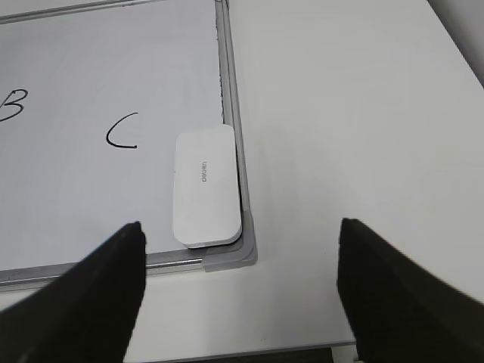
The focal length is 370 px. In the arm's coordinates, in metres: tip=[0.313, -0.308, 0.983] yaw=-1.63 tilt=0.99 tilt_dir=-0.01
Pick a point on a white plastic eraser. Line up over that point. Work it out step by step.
White plastic eraser: at (207, 219)
Where the gripper would land: (257, 340)
Gap right in the image ~ -0.039 m
Gap up in the image ~ 0.092 m
Image right, in the arm's axes = (cos(yaw), sin(yaw)) = (cos(-1.63), sin(-1.63)) = (-0.059, -0.998)
Image up, in the arm's axes = (-sin(yaw), cos(yaw)) = (0.998, -0.059)
Move = gap right * image right + gap up * image up = -0.039 * (-0.059, -0.998) + 0.092 * (0.998, -0.059) = (0.094, 0.033) m
Goal = tip + move = (0.313, -0.308) + (0.094, 0.033) = (0.407, -0.275) m
Length of the move = sqrt(0.094**2 + 0.033**2) = 0.100 m
Lined up to begin with (within 0.02 m)? 0.100 >= 0.02, so no
